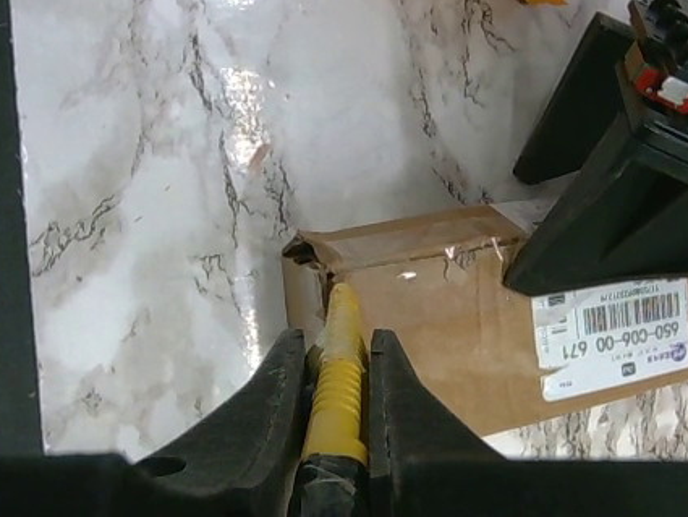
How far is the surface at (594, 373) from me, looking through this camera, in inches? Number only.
9.8

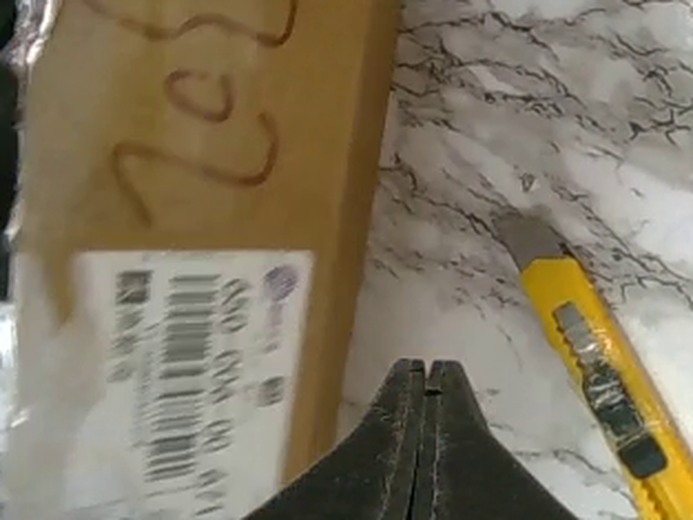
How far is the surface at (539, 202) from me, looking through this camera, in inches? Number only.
12.0

